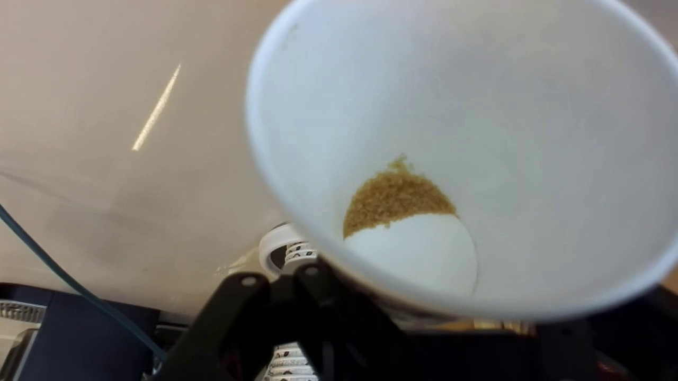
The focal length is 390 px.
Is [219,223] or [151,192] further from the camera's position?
[219,223]

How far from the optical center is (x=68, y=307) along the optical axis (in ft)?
3.19

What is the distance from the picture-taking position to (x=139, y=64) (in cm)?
32.2

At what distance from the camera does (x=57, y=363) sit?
91.8 cm

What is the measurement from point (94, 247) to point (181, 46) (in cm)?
54.1

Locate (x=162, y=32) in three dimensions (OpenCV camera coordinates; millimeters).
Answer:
(-135, -122, 295)

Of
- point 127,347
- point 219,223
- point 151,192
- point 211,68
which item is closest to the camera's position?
point 211,68

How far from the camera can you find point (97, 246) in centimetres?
68.6

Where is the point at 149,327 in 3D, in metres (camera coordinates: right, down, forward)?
(-0.521, 0.366, 1.055)

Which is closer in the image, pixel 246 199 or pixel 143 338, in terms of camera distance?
pixel 246 199

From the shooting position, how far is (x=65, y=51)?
0.31 m

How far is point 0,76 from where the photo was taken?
341mm

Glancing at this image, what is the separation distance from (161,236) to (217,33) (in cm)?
43.7

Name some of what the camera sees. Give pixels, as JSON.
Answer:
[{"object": "held cup", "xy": [529, 159]}]

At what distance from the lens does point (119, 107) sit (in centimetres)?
36.9

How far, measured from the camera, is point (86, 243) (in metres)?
0.67

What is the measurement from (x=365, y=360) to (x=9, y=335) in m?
2.04

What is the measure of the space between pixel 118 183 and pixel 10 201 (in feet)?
0.63
